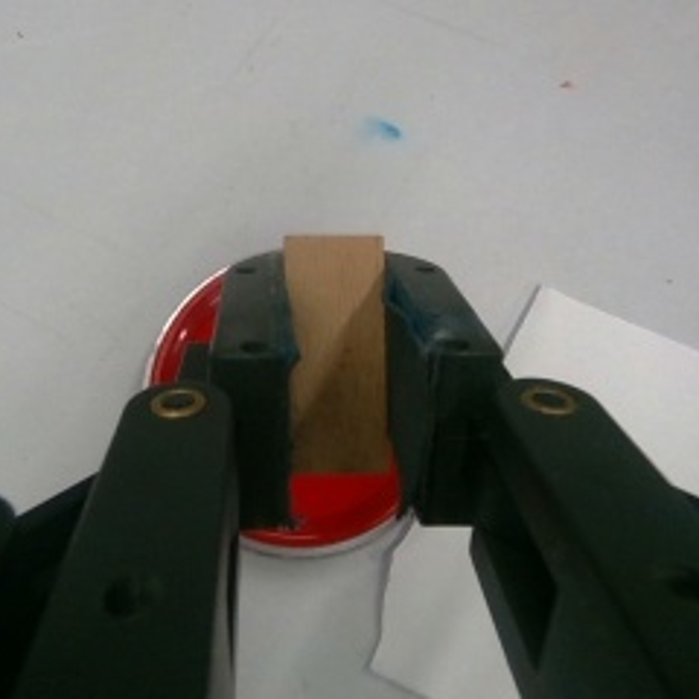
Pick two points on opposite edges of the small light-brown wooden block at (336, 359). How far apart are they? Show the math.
Real size ~ 3.7 cm
Opposite edges: (333, 236), (339, 468)
Apparent size = sqrt((339 - 333)**2 + (468 - 236)**2) = 232 px
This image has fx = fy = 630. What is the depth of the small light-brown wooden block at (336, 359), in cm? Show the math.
Depth = focal length * real size / apparent size = 630 * 3.7 / 232 = 10.0 cm
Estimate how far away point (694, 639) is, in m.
0.047
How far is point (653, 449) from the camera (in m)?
0.162
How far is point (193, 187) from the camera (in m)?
0.192
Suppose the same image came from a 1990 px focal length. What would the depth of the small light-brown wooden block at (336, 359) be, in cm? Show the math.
Depth = focal length * real size / apparent size = 1990 * 3.7 / 232 = 31.7 cm
